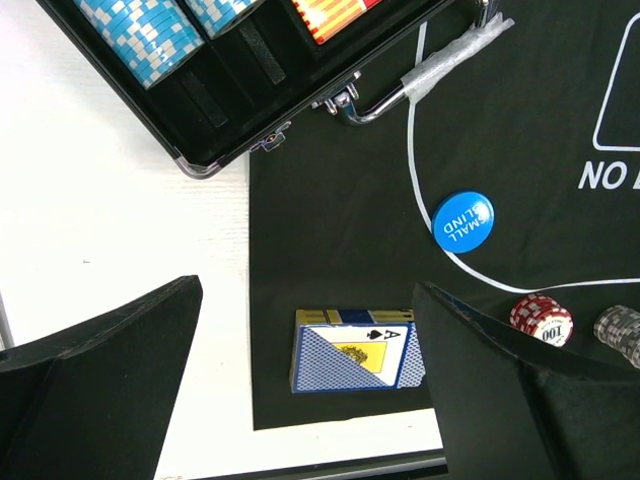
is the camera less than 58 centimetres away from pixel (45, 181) yep
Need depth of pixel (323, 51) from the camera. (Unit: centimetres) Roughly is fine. 22 centimetres
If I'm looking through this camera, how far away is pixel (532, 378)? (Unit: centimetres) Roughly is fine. 7 centimetres
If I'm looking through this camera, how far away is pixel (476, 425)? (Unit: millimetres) 91 millimetres
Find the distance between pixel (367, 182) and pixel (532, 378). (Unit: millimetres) 228 millimetres
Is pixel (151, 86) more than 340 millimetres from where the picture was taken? nope
